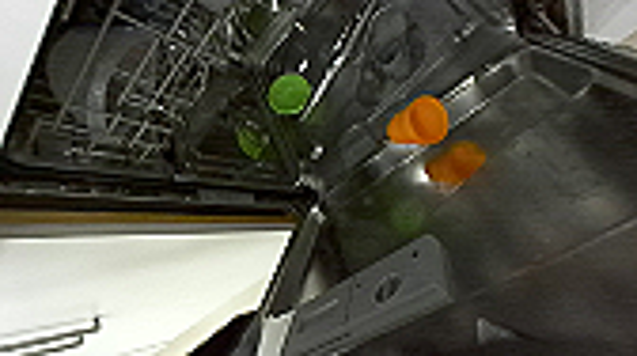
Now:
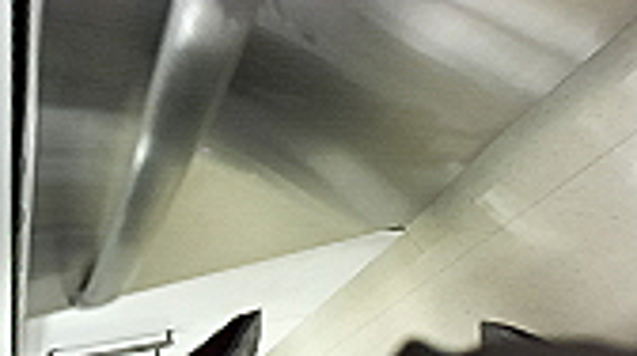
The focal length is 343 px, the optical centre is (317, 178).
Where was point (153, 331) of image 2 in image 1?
[79, 317]
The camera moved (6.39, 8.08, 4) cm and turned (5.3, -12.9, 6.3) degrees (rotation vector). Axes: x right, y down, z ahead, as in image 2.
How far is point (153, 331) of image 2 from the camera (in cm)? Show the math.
Match in image 1: (79, 317)
Lens distortion: small
Without the rotation = (79, 317) rotated by (-5.3, 12.9, -6.3) degrees = (188, 357)
Shift in x = 188 - 153 = 35 px
Pixels from centre = 188 - 317 = -129 px
Depth = (focal length · move right - pixels from centre · move ahead) / shift = (343 · 6.39 - (-129) · 4) / 35 = (2191.77 - (-516)) / 35 = 2707.77 / 35 = 77.4 cm
